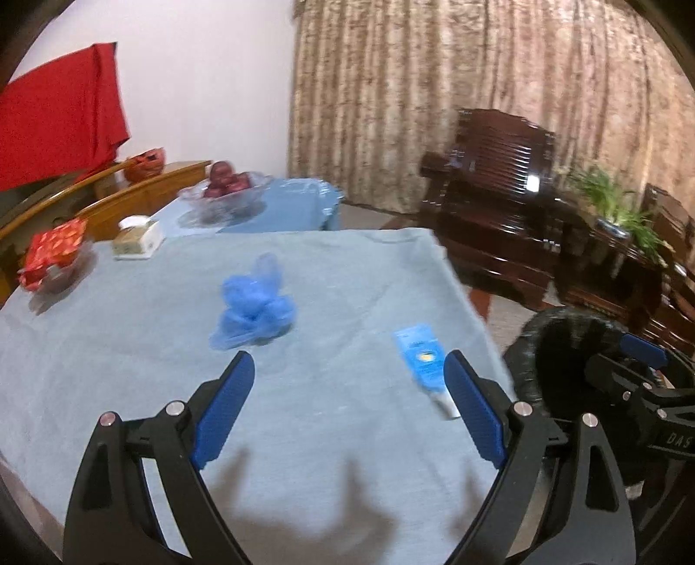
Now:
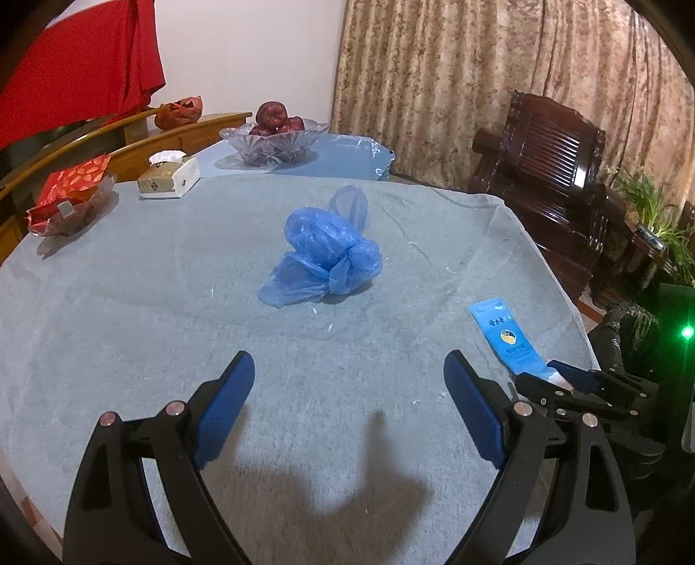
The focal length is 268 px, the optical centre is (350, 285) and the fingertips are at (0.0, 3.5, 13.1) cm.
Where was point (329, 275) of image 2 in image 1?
[255, 325]
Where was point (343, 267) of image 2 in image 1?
[264, 318]
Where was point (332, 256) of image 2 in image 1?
[254, 311]
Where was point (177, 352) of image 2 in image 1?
[155, 387]
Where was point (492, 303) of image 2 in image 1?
[416, 328]
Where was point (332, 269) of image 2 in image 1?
[256, 320]
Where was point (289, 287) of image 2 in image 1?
[230, 335]
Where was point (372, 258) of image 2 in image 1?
[285, 310]
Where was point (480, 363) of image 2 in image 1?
[386, 382]
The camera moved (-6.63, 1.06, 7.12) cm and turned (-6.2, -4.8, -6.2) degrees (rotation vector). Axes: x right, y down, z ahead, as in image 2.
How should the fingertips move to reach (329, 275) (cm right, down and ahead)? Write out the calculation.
Same point in image 1: (255, 325)
Lens distortion: too large to triangulate
Depth by eye ~ 22.1 cm
Right of the camera = (x - centre x) * depth / focal length = (329 - 350) * 22.1 / 268 = -1.7 cm
Down from the camera = (y - centre y) * depth / focal length = (275 - 285) * 22.1 / 268 = -0.8 cm
Offset = (right, down, depth) - fingertips = (-1.7, -0.8, 22.1) - (0.0, 3.5, 13.1) = (-1.7, -4.3, 9.0) cm
Is that point where the fingertips would close? no
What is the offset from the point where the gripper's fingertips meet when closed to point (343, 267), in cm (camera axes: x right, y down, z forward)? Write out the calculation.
Same point in image 1: (264, 318)
Lens distortion: too large to triangulate
Depth by eye ~ 21.7 cm
Right of the camera = (x - centre x) * depth / focal length = (343 - 350) * 21.7 / 268 = -0.6 cm
Down from the camera = (y - centre y) * depth / focal length = (267 - 285) * 21.7 / 268 = -1.5 cm
Offset = (right, down, depth) - fingertips = (-0.6, -1.5, 21.7) - (0.0, 3.5, 13.1) = (-0.6, -5.0, 8.6) cm
Is that point where the fingertips would close? no
